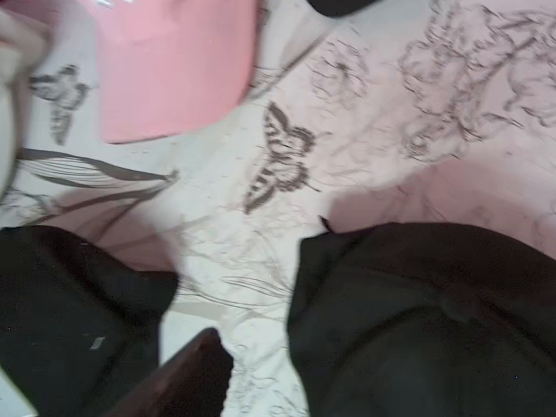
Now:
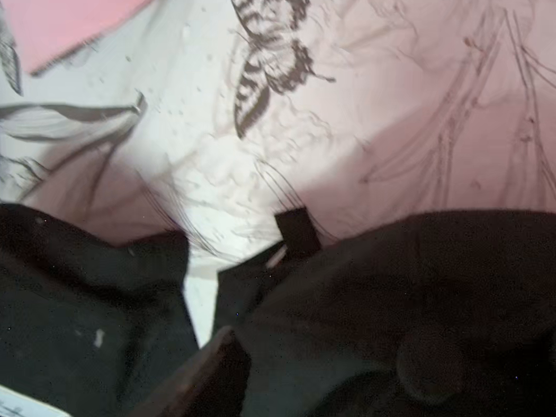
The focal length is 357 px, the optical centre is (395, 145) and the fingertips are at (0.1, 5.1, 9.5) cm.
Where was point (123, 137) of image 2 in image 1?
[148, 196]
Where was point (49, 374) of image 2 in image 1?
[46, 367]
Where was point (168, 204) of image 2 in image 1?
[171, 251]
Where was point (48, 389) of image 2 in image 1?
[35, 382]
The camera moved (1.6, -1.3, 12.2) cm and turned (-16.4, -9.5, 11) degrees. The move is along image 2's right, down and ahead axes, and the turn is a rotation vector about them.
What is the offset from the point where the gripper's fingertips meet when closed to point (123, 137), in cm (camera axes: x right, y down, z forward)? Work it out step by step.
In image 1: (148, 196)
Lens distortion: small
Without the rotation = (148, 196) rotated by (16.4, 9.5, -11) degrees = (233, 130)
Parallax in x = 233 − 123 = 110 px
Pixels from centre = 233 − 395 = -162 px
Depth = (focal length × move right − pixels from centre × move ahead) ÷ parallax = (357 × 1.6 − (-162) × 12.2) ÷ 110 = (571.2 − (-1976.4)) ÷ 110 = 2547.6 ÷ 110 = 23.2 cm
Right of the camera = (x − centre x) × depth ÷ focal length = (123 − 395) × 23.2 ÷ 357 = -17.7 cm
Down from the camera = (y − centre y) × depth ÷ focal length = (137 − 145) × 23.2 ÷ 357 = -0.5 cm
From the fingertips = (right, down, depth) − fingertips = (-17.7, -0.5, 23.2) − (0.1, 5.1, 9.5) = (-17.8, -5.6, 13.7) cm
Would closing now pinch that exact spot? no
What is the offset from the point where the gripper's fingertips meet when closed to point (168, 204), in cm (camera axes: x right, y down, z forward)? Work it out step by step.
In image 1: (171, 251)
Lens distortion: small
Without the rotation = (171, 251) rotated by (16.4, 9.5, -11) degrees = (267, 172)
Parallax in x = 267 − 168 = 99 px
Pixels from centre = 267 − 395 = -128 px
Depth = (focal length × move right − pixels from centre × move ahead) ÷ parallax = (357 × 1.6 − (-128) × 12.2) ÷ 99 = (571.2 − (-1561.6)) ÷ 99 = 2132.8 ÷ 99 = 21.5 cm
Right of the camera ≈ -13.7 cm
Down from the camera ≈ 3.3 cm
From the fingertips = (right, down, depth) − fingertips = (-13.7, 3.3, 21.5) − (0.1, 5.1, 9.5) = (-13.8, -1.8, 12.0) cm
Would closing now pinch that exact spot? no
